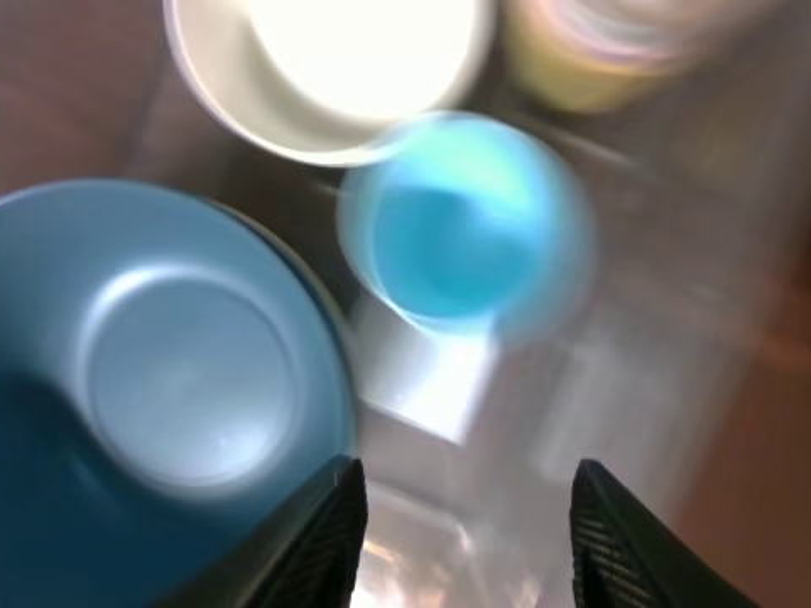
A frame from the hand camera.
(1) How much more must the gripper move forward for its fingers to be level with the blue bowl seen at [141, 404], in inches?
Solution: 5.5
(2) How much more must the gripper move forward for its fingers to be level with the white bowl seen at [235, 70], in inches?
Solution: 6.9
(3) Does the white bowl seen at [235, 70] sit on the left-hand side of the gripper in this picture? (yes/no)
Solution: yes
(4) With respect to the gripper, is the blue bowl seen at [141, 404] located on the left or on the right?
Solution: left
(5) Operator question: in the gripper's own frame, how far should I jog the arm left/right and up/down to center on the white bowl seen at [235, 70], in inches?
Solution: 3.8 to the left / 2.5 up
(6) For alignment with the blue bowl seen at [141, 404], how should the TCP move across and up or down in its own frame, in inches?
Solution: 6.0 to the left / 3.1 down
